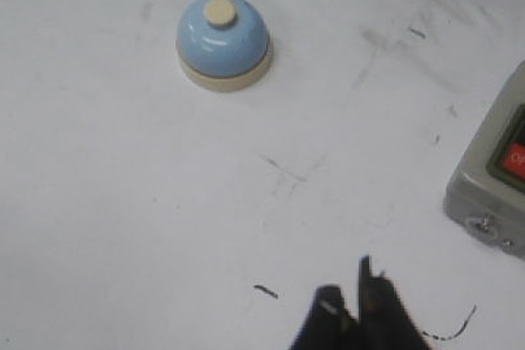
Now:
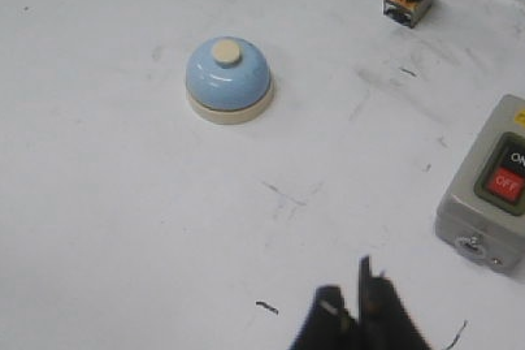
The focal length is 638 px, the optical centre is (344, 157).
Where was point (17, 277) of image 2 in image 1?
[1, 259]
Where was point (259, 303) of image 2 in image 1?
[257, 287]
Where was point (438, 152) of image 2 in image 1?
[448, 122]
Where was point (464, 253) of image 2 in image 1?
[474, 233]
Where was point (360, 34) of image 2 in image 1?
out of view
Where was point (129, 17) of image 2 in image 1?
out of view
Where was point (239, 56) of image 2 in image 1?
[234, 17]
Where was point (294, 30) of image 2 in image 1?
out of view
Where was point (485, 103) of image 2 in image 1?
[499, 67]
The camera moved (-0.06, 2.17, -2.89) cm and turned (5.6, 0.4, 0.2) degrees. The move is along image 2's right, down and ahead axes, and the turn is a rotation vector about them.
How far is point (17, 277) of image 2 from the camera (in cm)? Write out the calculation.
Same point in image 1: (1, 259)
Lens distortion: small
With the camera's turn undone = (1, 259) rotated by (-5.6, -0.4, -0.2) degrees = (-12, 326)
Disparity in y = 326 - 277 = 49 px
Pixels from centre = 326 - 157 = 169 px
Depth = (focal length * move down - pixels from centre * move ahead) / disparity = (638 * 2.17 - 169 * (-2.89)) / 49 = (1384.46 - (-488.41)) / 49 = 1872.87 / 49 = 38.2 cm
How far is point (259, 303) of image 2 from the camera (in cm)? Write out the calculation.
Same point in image 1: (257, 287)
Lens distortion: small
With the camera's turn undone = (257, 287) rotated by (-5.6, -0.4, -0.2) degrees = (251, 354)
Disparity in y = 354 - 303 = 51 px
Pixels from centre = 354 - 157 = 197 px
Depth = (focal length * move down - pixels from centre * move ahead) / disparity = (638 * 2.17 - 197 * (-2.89)) / 51 = (1384.46 - (-569.33)) / 51 = 1953.79 / 51 = 38.3 cm
